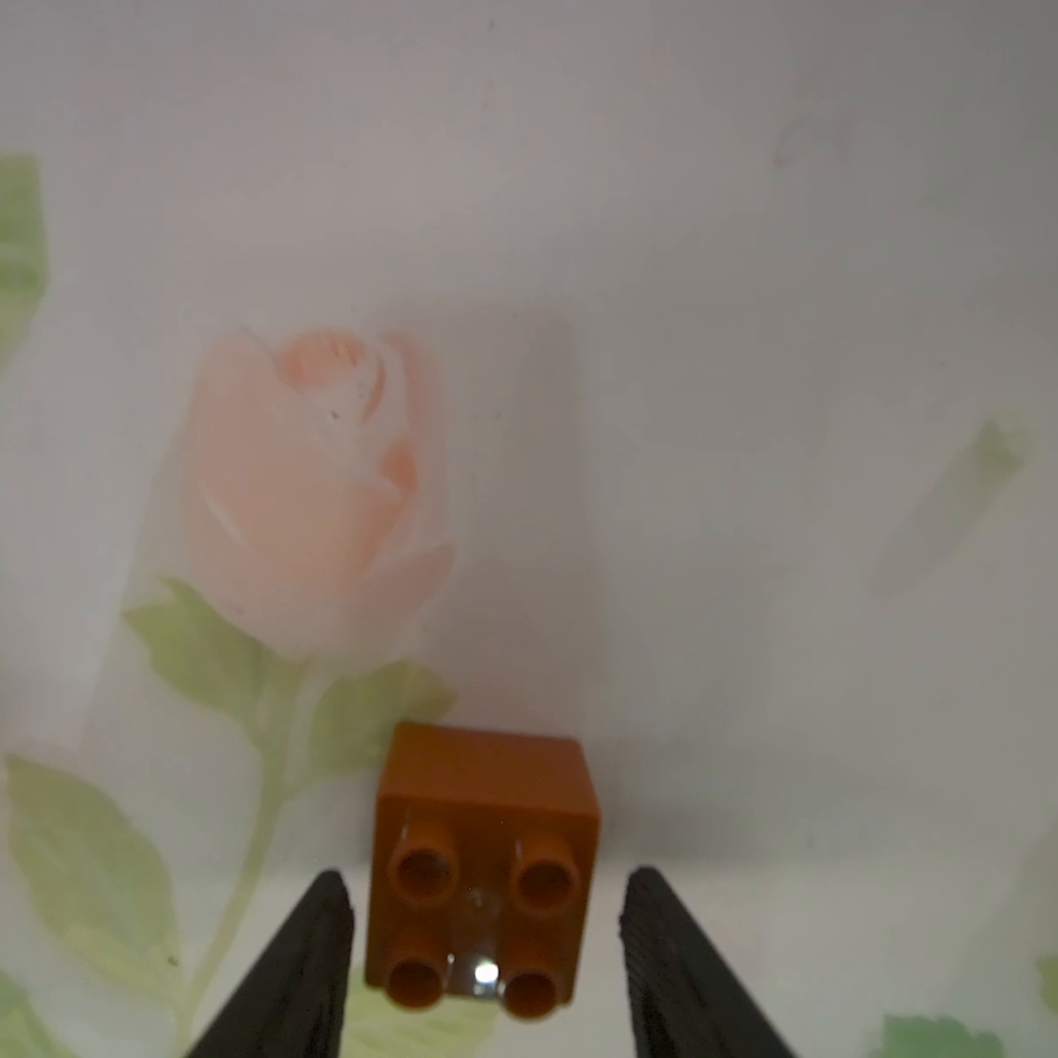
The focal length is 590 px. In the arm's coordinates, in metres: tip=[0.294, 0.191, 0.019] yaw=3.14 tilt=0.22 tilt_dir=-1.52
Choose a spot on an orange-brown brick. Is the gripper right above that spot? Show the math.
Orange-brown brick: at (487, 831)
Where the gripper would land: (490, 890)
Offset right in the picture ~ 0.000 m
Offset up in the picture ~ 0.016 m
Picture right, in the arm's axes = (cos(yaw), sin(yaw)) = (cos(3.14), sin(3.14)) = (-1.000, 0.002)
Picture up, in the arm's axes = (-sin(yaw), cos(yaw)) = (-0.002, -1.000)
Move = offset right * picture right + offset up * picture up = 0.000 * (-1.000, 0.002) + 0.016 * (-0.002, -1.000) = (0.000, -0.016) m
New position = tip + move = (0.294, 0.191) + (0.000, -0.016) = (0.294, 0.175) m
Distance to move = sqrt(0.000**2 + (-0.016)**2) = 0.016 m
Lined up (within 0.02 m)? 0.016 < 0.02, so yes
